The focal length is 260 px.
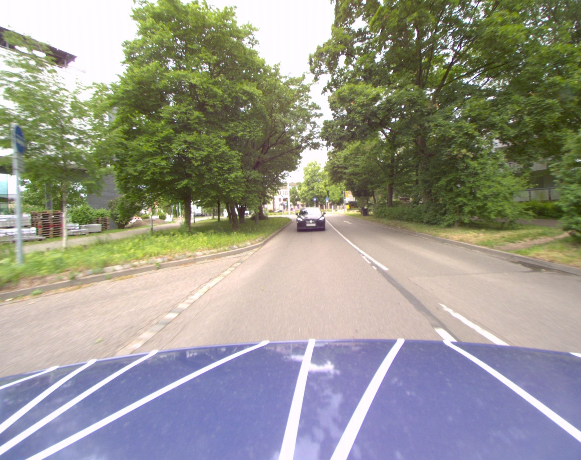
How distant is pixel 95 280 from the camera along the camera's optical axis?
599cm

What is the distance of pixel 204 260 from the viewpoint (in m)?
8.02

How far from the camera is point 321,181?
67.9m

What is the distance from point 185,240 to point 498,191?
11823 mm

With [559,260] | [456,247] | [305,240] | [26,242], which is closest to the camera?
[559,260]

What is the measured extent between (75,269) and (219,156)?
21.3 ft

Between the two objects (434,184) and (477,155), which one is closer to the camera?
(477,155)

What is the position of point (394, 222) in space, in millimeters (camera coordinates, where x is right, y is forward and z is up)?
(7572, 18304, 573)

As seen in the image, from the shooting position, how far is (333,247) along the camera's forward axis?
10852mm

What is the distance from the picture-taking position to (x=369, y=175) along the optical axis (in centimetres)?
2769

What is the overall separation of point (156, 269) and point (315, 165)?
65.6 m

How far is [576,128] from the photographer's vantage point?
1392 centimetres

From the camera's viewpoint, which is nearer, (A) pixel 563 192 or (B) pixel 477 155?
(A) pixel 563 192

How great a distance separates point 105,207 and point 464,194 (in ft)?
107

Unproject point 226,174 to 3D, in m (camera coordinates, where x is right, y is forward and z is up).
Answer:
(-2.66, 11.32, 2.39)

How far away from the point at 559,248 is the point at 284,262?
812cm

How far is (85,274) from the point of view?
6088mm

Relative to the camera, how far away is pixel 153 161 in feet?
33.0

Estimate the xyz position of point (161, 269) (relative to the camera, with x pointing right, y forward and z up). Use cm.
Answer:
(-319, 702, -96)

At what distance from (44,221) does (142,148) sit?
12.7 metres

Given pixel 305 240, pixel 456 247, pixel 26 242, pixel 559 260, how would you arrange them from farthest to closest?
pixel 26 242, pixel 305 240, pixel 456 247, pixel 559 260

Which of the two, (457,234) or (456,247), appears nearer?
(456,247)

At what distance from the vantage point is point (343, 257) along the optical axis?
8606 mm
